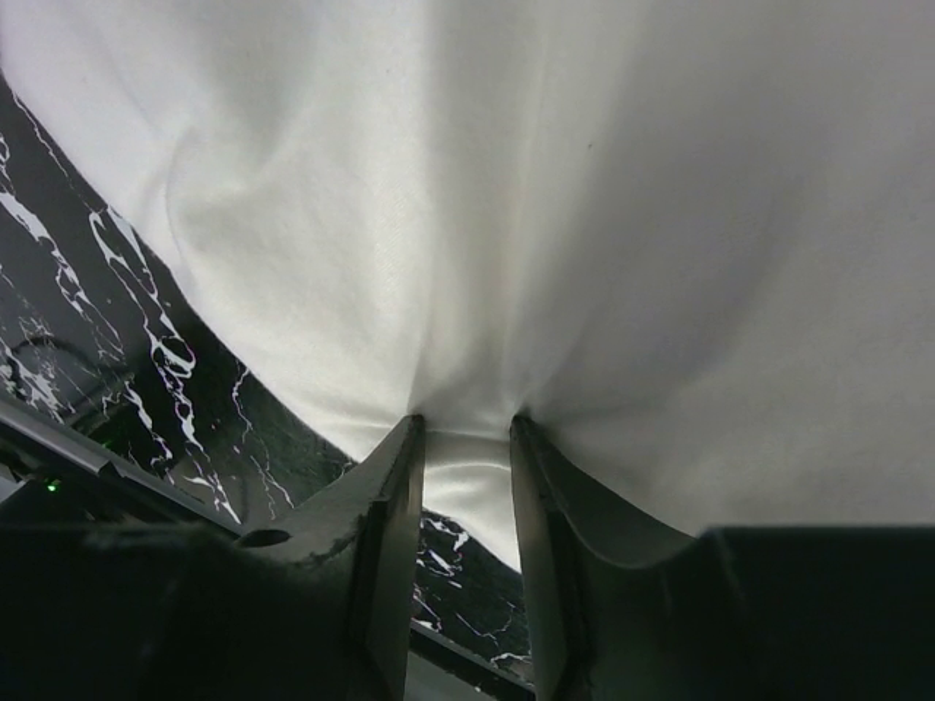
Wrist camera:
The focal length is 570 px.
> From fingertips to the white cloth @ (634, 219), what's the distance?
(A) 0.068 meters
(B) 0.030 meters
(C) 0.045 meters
(A) 0.068 meters
